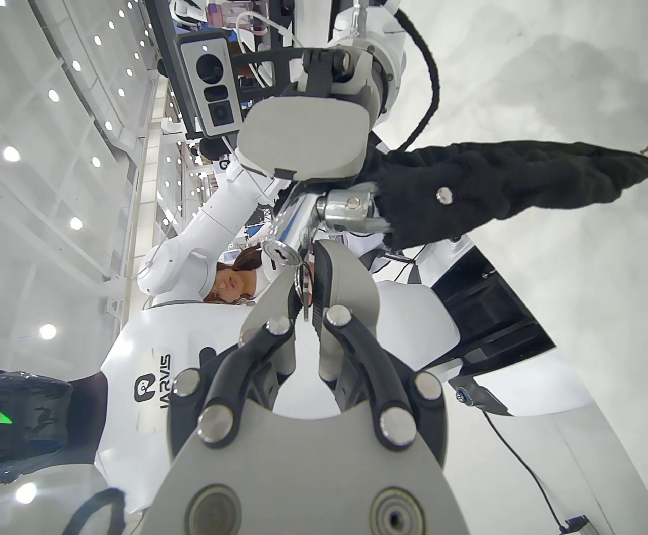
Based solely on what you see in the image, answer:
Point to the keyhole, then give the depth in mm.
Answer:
(280, 252), 106 mm

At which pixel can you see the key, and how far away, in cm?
[306, 293], 11.0 cm

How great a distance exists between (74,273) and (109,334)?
3.115ft

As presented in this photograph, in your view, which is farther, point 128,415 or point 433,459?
point 128,415

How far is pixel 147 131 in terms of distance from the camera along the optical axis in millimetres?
5101

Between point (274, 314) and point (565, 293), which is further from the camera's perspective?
point (565, 293)

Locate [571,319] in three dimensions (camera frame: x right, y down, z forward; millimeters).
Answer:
(306, 74, 265)

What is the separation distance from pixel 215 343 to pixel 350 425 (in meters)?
0.34

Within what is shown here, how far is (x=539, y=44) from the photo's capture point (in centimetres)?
22.6

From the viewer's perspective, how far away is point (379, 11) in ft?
0.57

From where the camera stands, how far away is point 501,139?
0.30 meters

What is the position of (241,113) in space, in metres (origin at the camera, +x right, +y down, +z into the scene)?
(-0.060, -0.114, 0.186)

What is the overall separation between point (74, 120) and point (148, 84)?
2.61 meters

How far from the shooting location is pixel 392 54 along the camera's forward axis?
0.20 meters

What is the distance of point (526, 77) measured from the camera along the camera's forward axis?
0.25 meters

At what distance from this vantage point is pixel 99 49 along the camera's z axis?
4.23 meters

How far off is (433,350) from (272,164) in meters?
0.47

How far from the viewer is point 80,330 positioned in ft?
9.43

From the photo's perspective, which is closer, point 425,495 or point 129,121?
point 425,495
